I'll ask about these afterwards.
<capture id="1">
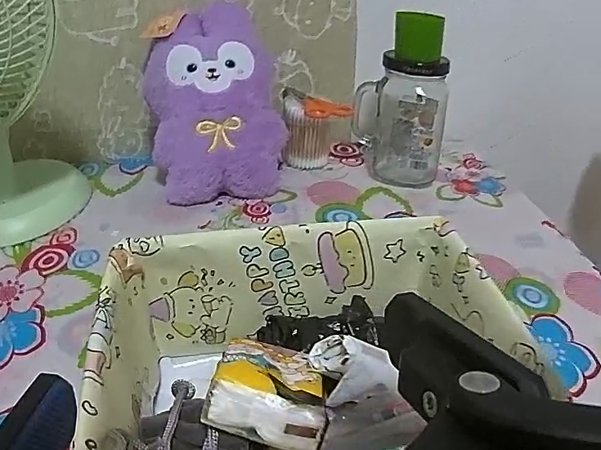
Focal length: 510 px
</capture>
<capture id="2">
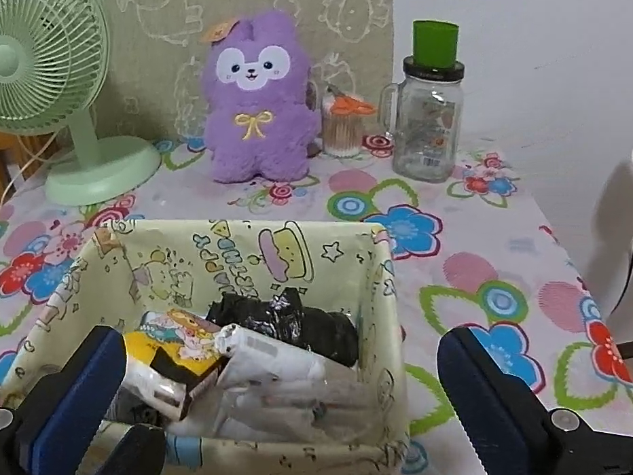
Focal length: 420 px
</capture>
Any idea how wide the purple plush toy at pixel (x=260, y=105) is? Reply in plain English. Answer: Somewhere near 13.3 centimeters.
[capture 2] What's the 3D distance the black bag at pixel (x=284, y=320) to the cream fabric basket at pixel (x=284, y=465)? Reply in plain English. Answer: I get 11.7 centimeters.
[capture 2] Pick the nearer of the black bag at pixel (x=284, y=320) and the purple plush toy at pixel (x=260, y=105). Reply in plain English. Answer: The black bag, I think.
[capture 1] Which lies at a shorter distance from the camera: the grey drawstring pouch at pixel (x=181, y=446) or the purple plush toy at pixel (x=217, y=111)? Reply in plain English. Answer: The grey drawstring pouch is nearer the lens.
